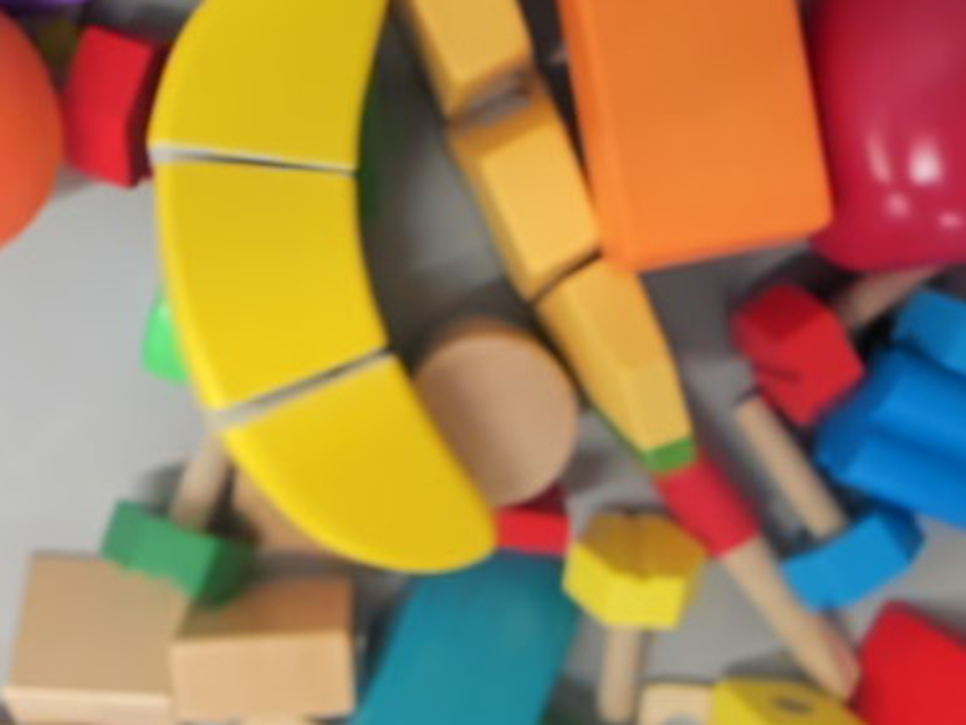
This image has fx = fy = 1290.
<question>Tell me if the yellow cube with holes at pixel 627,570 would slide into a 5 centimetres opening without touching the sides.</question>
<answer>yes</answer>
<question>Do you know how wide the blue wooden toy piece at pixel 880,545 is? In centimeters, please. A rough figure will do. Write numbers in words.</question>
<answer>two centimetres</answer>
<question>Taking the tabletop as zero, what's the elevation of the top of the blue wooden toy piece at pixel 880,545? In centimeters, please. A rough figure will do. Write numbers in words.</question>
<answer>three centimetres</answer>
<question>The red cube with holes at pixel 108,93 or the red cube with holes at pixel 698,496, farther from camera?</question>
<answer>the red cube with holes at pixel 698,496</answer>
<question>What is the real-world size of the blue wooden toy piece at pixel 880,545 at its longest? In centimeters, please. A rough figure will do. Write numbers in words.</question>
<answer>three centimetres</answer>
